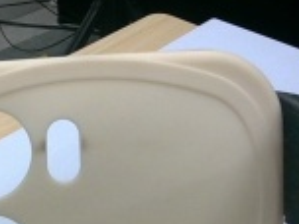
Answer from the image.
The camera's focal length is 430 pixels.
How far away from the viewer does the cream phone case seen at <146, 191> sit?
9.1 centimetres

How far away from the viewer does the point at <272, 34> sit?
120.4 centimetres

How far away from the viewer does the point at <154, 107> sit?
9.0 centimetres

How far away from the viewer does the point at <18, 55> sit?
167.4 centimetres

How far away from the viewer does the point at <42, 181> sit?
8.7 centimetres

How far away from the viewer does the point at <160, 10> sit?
144.3 centimetres

